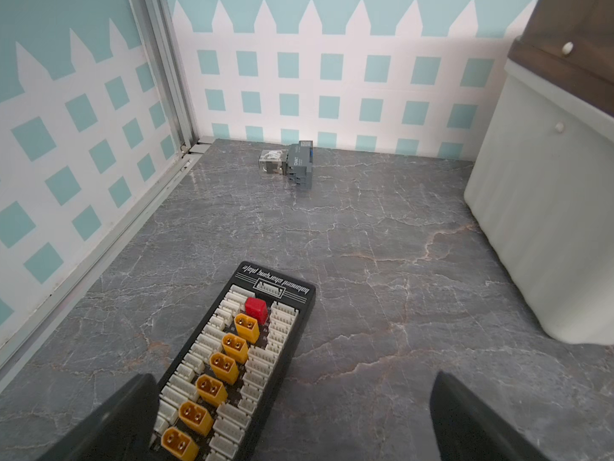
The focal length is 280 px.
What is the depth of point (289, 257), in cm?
26.7
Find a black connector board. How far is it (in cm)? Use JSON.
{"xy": [287, 294], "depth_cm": 21.7}
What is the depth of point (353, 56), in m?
0.372
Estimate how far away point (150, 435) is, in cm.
8.6
